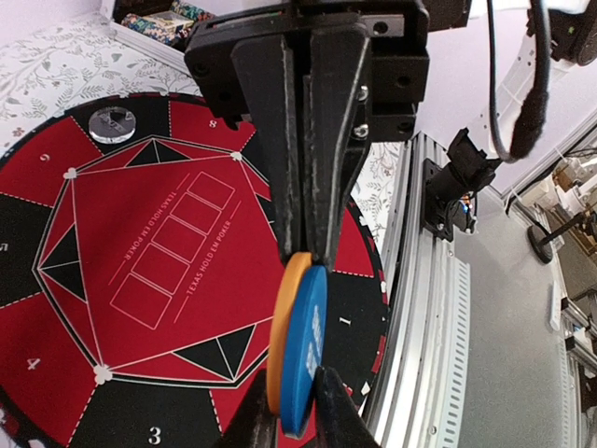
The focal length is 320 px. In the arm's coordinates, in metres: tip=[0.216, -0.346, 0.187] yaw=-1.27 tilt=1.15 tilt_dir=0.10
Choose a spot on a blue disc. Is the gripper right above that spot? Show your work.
Blue disc: at (303, 352)
Going straight down, the gripper lands at: (296, 380)
Offset right in the picture ≈ -0.012 m, ignoring height (the point only appears right of the landing spot because of the viewpoint)
Offset up in the picture ≈ 0.002 m
Picture right, in the arm's axes = (cos(yaw), sin(yaw)) = (cos(-1.27), sin(-1.27)) = (0.296, -0.955)
Picture up, in the arm's axes = (-sin(yaw), cos(yaw)) = (0.955, 0.296)
Move = offset right × picture right + offset up × picture up = -0.012 × (0.296, -0.955) + 0.002 × (0.955, 0.296) = (-0.002, 0.012) m
Goal = tip + move = (0.216, -0.346) + (-0.002, 0.012) = (0.214, -0.334) m
Distance to move = √((-0.002)² + 0.012²) = 0.012 m
Lined up (within 0.02 m)? 0.012 < 0.02, so yes
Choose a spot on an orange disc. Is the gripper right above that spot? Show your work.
Orange disc: at (299, 263)
Going straight down, the gripper lands at: (296, 380)
Offset right in the picture ≈ -0.013 m
Offset up in the picture ≈ 0.025 m
Picture right, in the arm's axes = (cos(yaw), sin(yaw)) = (cos(-1.27), sin(-1.27)) = (0.296, -0.955)
Picture up, in the arm's axes = (-sin(yaw), cos(yaw)) = (0.955, 0.296)
Move = offset right × picture right + offset up × picture up = -0.013 × (0.296, -0.955) + 0.025 × (0.955, 0.296) = (0.020, 0.020) m
Goal = tip + move = (0.216, -0.346) + (0.020, 0.020) = (0.236, -0.326) m
Distance to move = √(0.020² + 0.020²) = 0.028 m
Lined up (within 0.02 m)? 0.028 ≥ 0.02, so no
